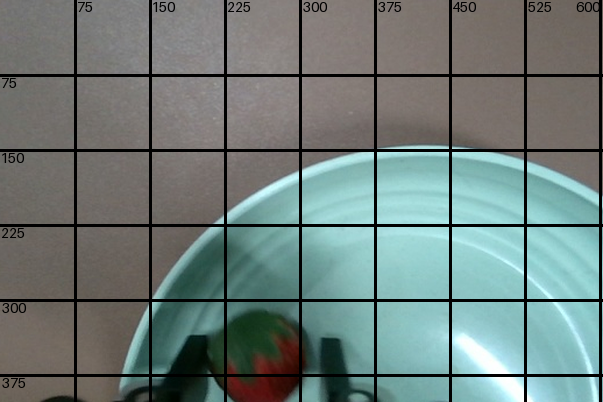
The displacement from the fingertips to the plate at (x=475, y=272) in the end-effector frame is 0.076 m to the right, 0.039 m up and 0.000 m back.
